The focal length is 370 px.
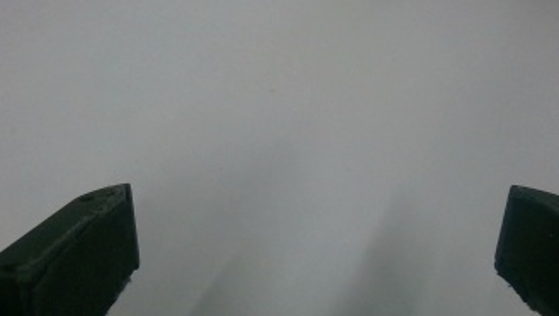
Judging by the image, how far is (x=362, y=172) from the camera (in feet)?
0.540

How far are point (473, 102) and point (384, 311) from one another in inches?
5.01

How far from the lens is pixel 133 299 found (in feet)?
0.412

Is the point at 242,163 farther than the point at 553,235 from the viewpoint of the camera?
Yes

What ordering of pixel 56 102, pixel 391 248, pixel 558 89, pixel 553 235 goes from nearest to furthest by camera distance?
1. pixel 553 235
2. pixel 391 248
3. pixel 56 102
4. pixel 558 89

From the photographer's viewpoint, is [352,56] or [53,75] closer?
[53,75]

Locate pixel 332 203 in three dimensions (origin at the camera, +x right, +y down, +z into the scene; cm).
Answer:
(2.2, 1.9, 15.5)

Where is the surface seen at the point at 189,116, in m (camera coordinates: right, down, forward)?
(-0.042, -0.019, 0.176)

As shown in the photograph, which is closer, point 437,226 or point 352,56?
point 437,226

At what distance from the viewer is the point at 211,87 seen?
0.188 metres

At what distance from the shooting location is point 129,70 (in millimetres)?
190

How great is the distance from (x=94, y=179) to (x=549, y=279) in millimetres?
154

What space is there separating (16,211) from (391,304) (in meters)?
0.146

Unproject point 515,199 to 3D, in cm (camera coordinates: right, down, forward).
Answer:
(5.4, 1.0, 8.3)

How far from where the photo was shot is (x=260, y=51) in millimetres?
207

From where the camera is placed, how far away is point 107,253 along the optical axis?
0.244 ft

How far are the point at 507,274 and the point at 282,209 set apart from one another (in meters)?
0.084

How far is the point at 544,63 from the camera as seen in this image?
0.223m

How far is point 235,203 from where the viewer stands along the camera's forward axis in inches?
5.94

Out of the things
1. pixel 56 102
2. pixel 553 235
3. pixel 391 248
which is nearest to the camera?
pixel 553 235

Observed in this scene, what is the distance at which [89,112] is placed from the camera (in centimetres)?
17.2

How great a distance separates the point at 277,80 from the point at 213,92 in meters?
0.034

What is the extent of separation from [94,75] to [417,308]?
18.0cm
